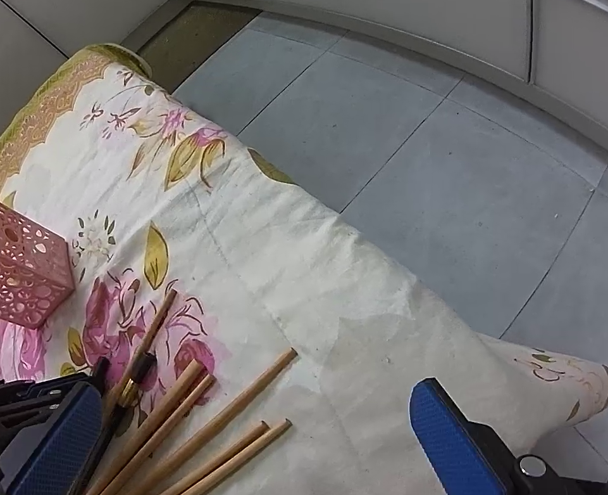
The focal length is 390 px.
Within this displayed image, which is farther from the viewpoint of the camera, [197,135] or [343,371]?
[197,135]

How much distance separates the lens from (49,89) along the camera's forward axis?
517 mm

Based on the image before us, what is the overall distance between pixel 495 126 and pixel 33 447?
0.68m

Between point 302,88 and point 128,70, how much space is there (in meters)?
0.40

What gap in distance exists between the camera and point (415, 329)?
184 mm

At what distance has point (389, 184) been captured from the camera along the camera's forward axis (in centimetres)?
59.5

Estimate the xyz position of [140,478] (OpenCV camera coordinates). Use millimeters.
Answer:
(-100, 146, 199)

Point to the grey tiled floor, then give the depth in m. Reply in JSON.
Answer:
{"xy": [453, 144], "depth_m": 0.582}

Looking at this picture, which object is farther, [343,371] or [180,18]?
[180,18]

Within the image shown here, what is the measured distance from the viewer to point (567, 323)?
1.382 ft

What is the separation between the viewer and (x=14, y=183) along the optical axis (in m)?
0.43

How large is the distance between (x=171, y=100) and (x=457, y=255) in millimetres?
410

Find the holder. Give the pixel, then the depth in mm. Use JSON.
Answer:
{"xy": [21, 272], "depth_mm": 247}

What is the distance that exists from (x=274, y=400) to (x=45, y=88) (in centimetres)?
64.6

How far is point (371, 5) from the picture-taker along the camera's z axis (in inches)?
23.36

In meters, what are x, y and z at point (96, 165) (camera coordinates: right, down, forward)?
(-0.212, -0.089, 0.358)

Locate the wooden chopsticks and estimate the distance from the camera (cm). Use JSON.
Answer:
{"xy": [194, 474], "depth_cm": 18.8}

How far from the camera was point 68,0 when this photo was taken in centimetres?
83.1

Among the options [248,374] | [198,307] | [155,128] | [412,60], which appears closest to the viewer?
[248,374]

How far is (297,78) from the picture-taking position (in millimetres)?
769
